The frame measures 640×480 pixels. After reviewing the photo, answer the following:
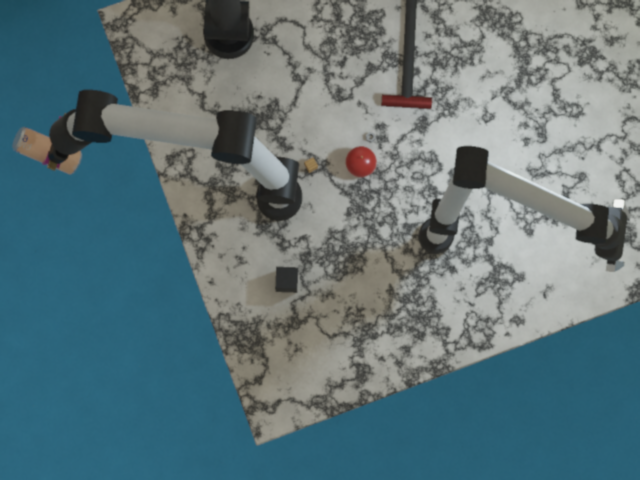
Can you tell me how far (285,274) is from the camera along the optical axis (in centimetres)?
303.9

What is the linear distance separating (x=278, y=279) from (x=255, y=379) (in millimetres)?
216

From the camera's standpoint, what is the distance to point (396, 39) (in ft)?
10.507

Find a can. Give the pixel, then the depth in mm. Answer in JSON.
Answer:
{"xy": [41, 149], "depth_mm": 2923}

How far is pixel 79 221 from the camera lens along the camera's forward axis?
12.330 feet

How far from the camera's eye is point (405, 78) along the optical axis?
3.159 m

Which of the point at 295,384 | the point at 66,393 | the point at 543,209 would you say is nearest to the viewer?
the point at 543,209

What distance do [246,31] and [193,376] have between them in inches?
39.93

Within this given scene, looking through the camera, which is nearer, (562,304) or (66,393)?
(562,304)

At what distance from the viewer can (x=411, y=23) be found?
3.184 metres

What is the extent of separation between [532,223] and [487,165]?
0.618 m

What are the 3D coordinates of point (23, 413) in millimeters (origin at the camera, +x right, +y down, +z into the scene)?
(-751, 439, 3652)

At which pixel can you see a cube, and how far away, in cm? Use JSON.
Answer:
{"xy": [286, 279], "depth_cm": 303.7}

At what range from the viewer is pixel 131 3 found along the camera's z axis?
3.208 metres

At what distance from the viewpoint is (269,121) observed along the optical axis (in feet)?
10.359

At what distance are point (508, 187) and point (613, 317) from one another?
1.281 m

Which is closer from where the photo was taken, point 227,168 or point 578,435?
point 227,168

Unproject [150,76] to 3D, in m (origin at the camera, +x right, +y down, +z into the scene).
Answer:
(-0.373, -0.360, 3.174)

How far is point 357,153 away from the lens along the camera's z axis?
10.115 ft
